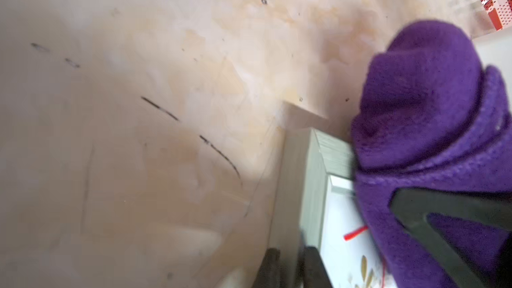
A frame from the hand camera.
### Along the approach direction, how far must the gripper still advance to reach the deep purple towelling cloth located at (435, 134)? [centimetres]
2.0

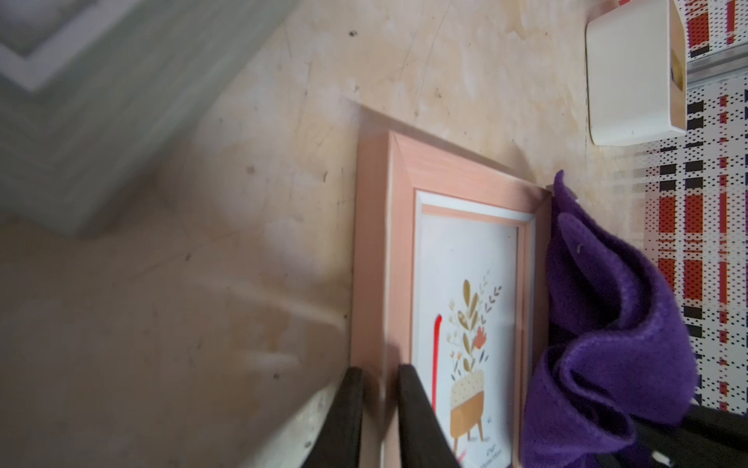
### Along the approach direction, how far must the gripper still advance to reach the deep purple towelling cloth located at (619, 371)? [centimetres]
2.1

